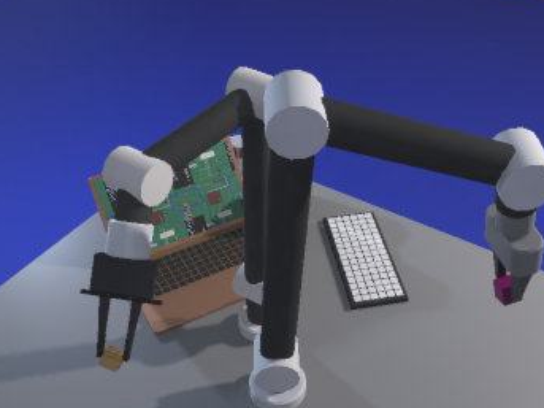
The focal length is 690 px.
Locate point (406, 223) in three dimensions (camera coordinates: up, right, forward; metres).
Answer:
(-0.047, 0.338, 1.715)

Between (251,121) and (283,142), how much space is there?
240 mm

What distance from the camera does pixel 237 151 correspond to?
1767 millimetres

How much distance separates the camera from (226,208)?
1.70 meters

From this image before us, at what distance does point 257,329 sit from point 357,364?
0.715 ft

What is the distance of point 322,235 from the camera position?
169.0 cm

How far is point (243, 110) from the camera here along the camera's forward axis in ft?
3.63

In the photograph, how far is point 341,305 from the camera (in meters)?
1.51

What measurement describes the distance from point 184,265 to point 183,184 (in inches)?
7.58

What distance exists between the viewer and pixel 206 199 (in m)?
1.68

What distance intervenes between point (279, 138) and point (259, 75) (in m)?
0.24

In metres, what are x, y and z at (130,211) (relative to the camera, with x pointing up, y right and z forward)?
(-0.012, -0.208, 1.040)

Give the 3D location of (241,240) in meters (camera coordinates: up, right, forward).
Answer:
(-0.088, -0.072, 1.667)

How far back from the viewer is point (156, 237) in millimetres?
1641

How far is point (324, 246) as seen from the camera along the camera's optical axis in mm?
1659

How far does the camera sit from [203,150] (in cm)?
109.2
